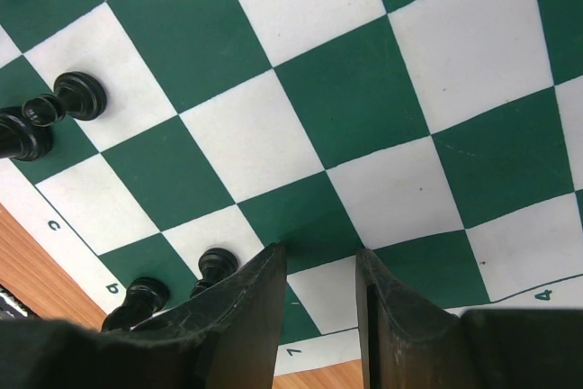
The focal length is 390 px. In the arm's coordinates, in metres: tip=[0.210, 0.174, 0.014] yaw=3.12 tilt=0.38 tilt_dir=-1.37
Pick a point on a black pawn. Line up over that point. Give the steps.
Black pawn: at (79, 100)
Spot straight below the gripper: (319, 250)
Gap right in the picture ≈ -0.074 m
Gap up in the picture ≈ 0.059 m
Picture right, in the arm's axes = (cos(yaw), sin(yaw)) = (cos(3.12), sin(3.12)) = (-1.000, 0.022)
Picture up, in the arm's axes = (-sin(yaw), cos(yaw)) = (-0.022, -1.000)
Move = gap right × picture right + gap up × picture up = -0.074 × (-1.000, 0.022) + 0.059 × (-0.022, -1.000) = (0.073, -0.061) m
Target = tip + move = (0.210, 0.174) + (0.073, -0.061) = (0.283, 0.113) m
Length of the move = √(0.073² + (-0.061)²) = 0.095 m
Lined up already (within 0.02 m)? 0.095 ≥ 0.02, so no
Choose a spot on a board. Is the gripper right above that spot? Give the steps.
Board: at (471, 132)
Spot straight below the gripper: (319, 250)
Gap right in the picture ≈ 0.049 m
Gap up in the picture ≈ 0.049 m
Picture right, in the arm's axes = (cos(yaw), sin(yaw)) = (cos(3.12), sin(3.12)) = (-1.000, 0.022)
Picture up, in the arm's axes = (-sin(yaw), cos(yaw)) = (-0.022, -1.000)
Move = gap right × picture right + gap up × picture up = 0.049 × (-1.000, 0.022) + 0.049 × (-0.022, -1.000) = (-0.050, -0.048) m
Target = tip + move = (0.210, 0.174) + (-0.050, -0.048) = (0.160, 0.126) m
Length of the move = √((-0.050)² + (-0.048)²) = 0.069 m
Lined up (within 0.02 m)? 0.069 ≥ 0.02, so no
